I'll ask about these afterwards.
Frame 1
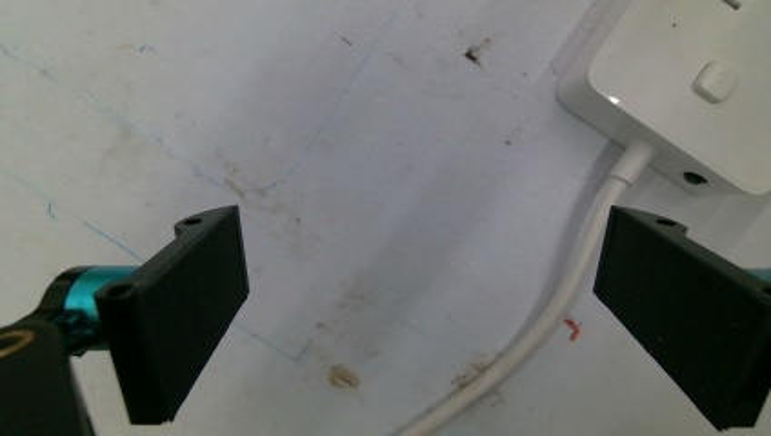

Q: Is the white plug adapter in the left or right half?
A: right
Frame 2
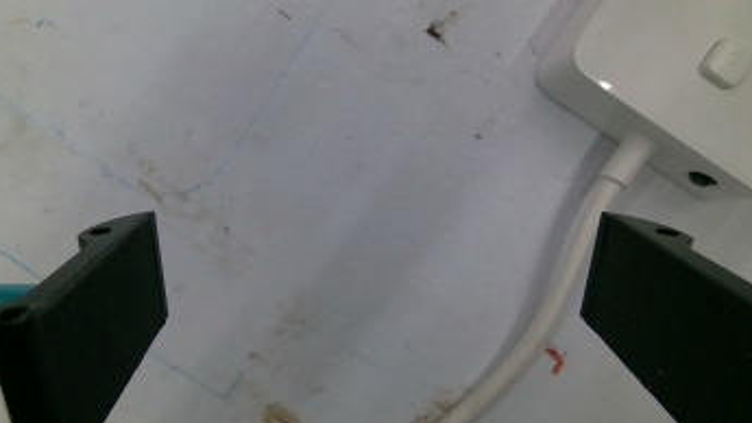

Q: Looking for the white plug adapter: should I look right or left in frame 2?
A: right
